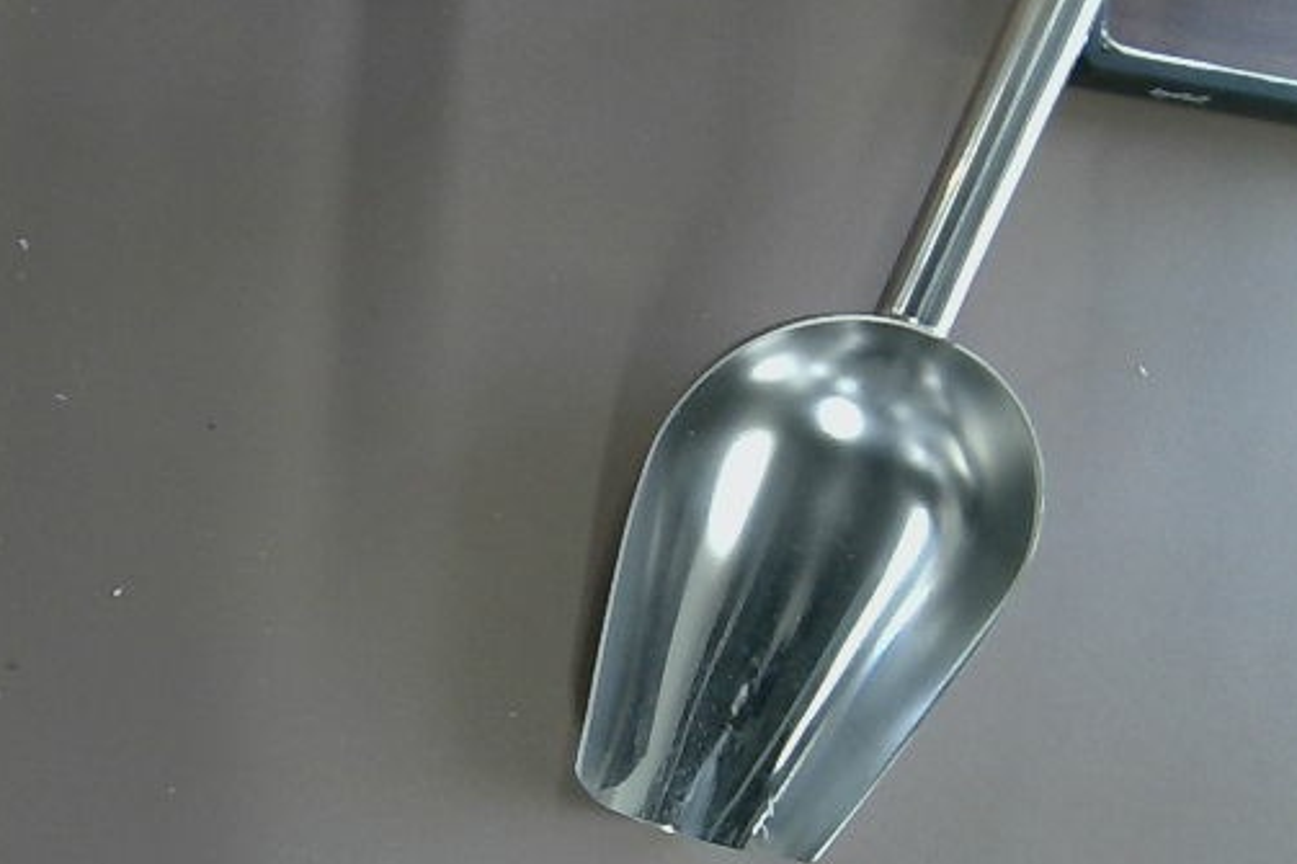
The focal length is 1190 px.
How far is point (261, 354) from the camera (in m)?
0.31
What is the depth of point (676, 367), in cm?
31.9
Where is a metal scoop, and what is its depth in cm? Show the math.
Pixel: (841, 496)
Endpoints: (794, 322), (1041, 501)
Apparent span = sqrt((1041 - 794)**2 + (501 - 322)**2) = 305 px
Actual span ~ 7.5 cm
Distance from the camera = focal length * actual span / apparent span = 1190 * 7.5 / 305 = 29.3 cm
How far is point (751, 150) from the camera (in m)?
0.32
